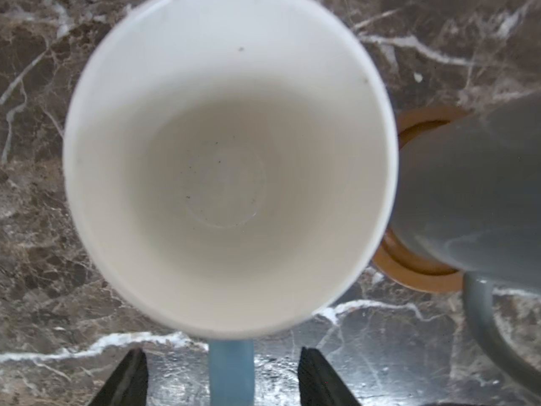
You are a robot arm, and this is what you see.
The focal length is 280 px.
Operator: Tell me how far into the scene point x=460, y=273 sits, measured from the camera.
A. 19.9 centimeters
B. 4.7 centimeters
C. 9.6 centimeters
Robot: A
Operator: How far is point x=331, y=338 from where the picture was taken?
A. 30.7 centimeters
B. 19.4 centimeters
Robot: B
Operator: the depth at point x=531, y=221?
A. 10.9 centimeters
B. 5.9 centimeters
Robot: A
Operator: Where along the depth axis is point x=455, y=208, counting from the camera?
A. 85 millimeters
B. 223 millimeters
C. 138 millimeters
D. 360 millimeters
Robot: C
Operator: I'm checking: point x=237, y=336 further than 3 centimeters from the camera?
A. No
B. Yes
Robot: B
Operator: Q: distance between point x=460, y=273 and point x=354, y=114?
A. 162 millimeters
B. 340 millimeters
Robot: A
